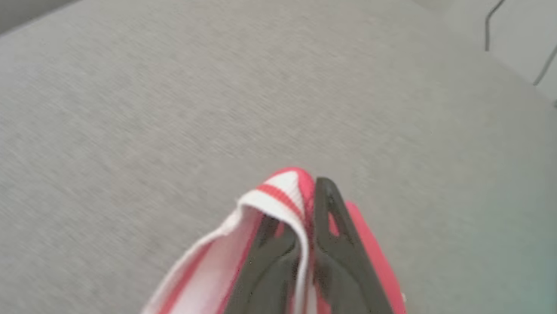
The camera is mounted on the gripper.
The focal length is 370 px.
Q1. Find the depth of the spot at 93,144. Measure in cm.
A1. 24.3 cm

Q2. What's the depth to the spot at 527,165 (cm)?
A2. 36.6 cm

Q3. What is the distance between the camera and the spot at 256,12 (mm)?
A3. 373 mm

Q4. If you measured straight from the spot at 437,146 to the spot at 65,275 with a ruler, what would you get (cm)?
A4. 30.0 cm

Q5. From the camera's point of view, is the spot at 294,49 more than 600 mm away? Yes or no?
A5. No

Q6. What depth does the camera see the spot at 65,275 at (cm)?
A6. 19.6 cm

